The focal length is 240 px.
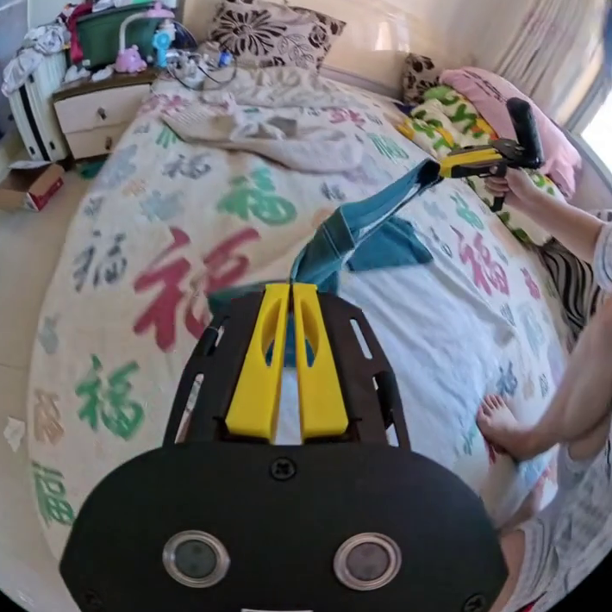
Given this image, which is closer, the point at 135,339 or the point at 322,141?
the point at 135,339

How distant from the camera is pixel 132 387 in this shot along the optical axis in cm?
23.3

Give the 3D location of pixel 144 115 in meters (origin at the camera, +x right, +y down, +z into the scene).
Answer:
(-0.450, -0.523, 0.436)

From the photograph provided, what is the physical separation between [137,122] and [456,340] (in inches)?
35.68

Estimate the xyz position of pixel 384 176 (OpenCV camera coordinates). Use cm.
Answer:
(21.1, -33.5, 55.7)

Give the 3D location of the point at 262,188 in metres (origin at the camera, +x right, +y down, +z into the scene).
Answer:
(-0.079, -0.217, 0.406)

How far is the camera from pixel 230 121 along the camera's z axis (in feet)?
1.39

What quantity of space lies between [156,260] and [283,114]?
2.033 feet

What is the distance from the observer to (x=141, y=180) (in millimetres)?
355

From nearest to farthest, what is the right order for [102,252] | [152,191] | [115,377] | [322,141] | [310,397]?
1. [310,397]
2. [115,377]
3. [102,252]
4. [152,191]
5. [322,141]

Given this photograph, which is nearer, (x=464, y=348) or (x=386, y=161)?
(x=464, y=348)

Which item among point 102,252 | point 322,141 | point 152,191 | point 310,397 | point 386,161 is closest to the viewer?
point 310,397

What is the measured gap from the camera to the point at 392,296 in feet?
1.25

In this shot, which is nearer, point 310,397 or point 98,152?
point 310,397

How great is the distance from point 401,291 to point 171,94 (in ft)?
2.88

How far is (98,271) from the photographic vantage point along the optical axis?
0.27 metres

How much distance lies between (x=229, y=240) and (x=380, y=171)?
46.6 cm

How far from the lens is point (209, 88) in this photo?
540 mm

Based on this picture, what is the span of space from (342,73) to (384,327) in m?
1.44

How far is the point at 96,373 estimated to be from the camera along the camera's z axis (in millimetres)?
224

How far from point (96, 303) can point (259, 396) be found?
0.33 m

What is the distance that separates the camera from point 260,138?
43.4 cm

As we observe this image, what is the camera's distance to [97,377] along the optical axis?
22.3 cm
